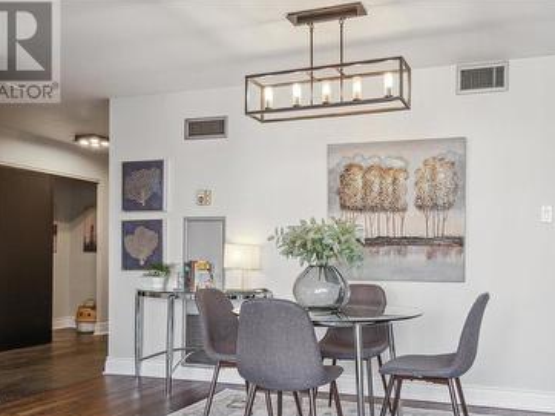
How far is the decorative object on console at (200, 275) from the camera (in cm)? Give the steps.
Edges: (193, 260), (193, 291)
Physical span ≈ 26.5 cm
Span in pixels = 291 - 260 = 31 px
Focal length ≈ 530 px
Distance = focal length × physical span / span in pixels = 530 × 26.5 / 31 = 453.1 cm
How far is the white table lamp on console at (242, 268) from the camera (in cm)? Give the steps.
Edges: (242, 243), (242, 288)
Physical span ≈ 37.0 cm
Span in pixels = 288 - 243 = 45 px
Distance = focal length × physical span / span in pixels = 530 × 37.0 / 45 = 435.8 cm
